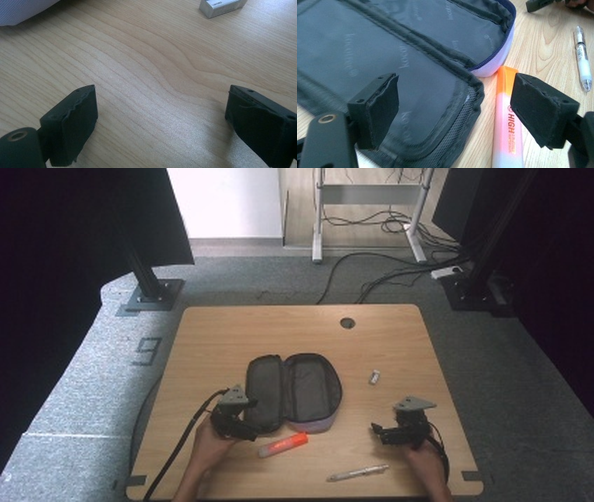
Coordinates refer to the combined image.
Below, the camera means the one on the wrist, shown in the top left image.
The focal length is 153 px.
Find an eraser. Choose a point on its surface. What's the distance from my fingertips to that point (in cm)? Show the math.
Where the fingertips would meet: pixel (160, 95), depth: about 11.2 cm
Eraser: pixel (221, 6), depth: about 13.6 cm
Ahead = object depth - fingertip depth = 13.6 - 11.2 = 2.4 cm
Right of the fingertips: about 5.8 cm
Down from the fingertips: about -7.9 cm
Distance = sqrt(ahead^2 + right^2 + down^2) = sqrt(2.4^2 + 5.8^2 + (-7.9)^2) = 10.1 cm
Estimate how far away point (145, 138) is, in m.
0.093
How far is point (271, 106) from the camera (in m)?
0.064
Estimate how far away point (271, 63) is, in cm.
11.9
